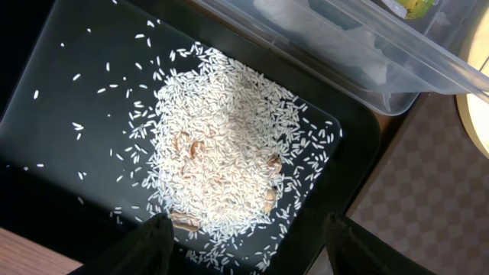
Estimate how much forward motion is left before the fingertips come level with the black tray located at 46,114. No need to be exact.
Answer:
Looks like 11 centimeters.
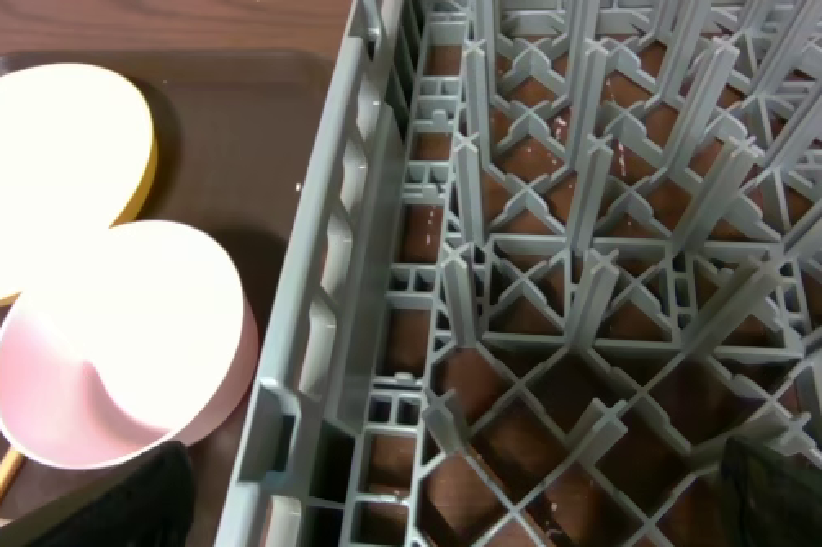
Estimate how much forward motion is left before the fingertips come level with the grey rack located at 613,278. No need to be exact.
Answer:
Looks like 10 centimeters.
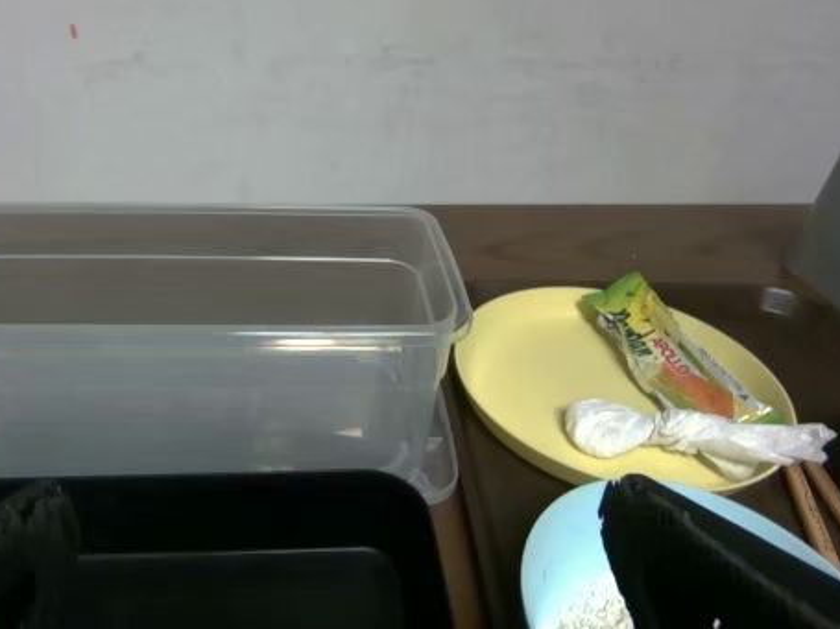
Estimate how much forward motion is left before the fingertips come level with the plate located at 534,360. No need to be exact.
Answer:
Looks like 26 centimeters.
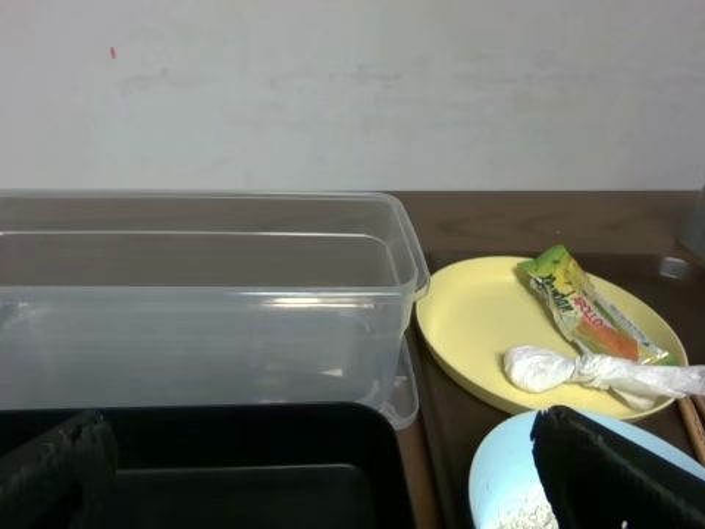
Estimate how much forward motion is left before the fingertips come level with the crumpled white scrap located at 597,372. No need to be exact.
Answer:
Looks like 18 centimeters.
